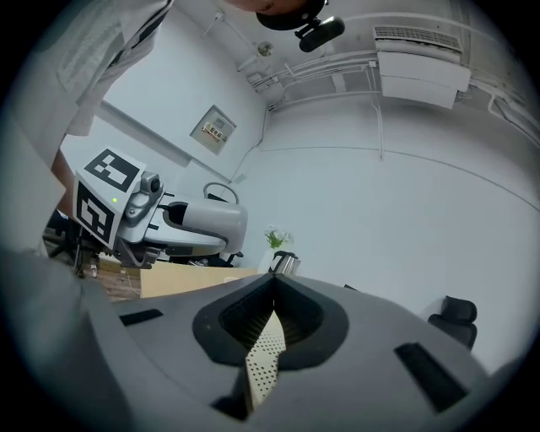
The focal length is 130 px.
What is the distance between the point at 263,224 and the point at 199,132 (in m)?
1.453

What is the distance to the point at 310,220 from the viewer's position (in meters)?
1.160

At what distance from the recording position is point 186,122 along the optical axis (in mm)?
1194

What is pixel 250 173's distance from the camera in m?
1.907

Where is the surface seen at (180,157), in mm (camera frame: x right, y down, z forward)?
(-1175, -723, 1344)

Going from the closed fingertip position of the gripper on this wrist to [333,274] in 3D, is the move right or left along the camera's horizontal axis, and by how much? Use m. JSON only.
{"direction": "right", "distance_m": 0.495}

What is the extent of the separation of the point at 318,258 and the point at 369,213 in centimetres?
56.7

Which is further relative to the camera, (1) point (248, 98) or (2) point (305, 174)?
(1) point (248, 98)

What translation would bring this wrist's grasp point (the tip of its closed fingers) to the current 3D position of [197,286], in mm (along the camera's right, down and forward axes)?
(-291, 239, 322)

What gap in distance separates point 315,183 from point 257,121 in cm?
160.6

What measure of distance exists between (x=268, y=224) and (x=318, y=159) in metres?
0.923

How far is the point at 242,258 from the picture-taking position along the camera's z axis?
146.8cm

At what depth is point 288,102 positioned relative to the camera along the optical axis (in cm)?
173.5

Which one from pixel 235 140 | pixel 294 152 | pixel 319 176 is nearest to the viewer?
pixel 319 176

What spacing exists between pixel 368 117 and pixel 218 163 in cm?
203.6

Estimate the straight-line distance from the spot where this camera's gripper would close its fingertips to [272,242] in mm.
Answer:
733

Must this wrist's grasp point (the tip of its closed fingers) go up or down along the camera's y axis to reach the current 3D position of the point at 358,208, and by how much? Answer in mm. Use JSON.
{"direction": "up", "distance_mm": 95}

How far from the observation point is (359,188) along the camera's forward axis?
3.214 ft

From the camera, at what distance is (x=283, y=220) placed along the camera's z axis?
132.3cm

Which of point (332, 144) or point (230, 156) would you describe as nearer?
point (332, 144)

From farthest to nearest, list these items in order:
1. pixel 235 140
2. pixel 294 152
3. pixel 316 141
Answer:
pixel 235 140 > pixel 294 152 > pixel 316 141

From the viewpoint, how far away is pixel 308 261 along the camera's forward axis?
1048mm

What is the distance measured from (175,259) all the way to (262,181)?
1347 millimetres

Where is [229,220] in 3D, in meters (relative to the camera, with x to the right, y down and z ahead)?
(-0.054, 0.009, 0.159)

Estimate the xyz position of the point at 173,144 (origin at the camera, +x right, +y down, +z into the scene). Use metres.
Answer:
(-1.185, -0.831, 1.192)

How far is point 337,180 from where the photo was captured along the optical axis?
3.677ft

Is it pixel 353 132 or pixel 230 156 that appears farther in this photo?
pixel 230 156
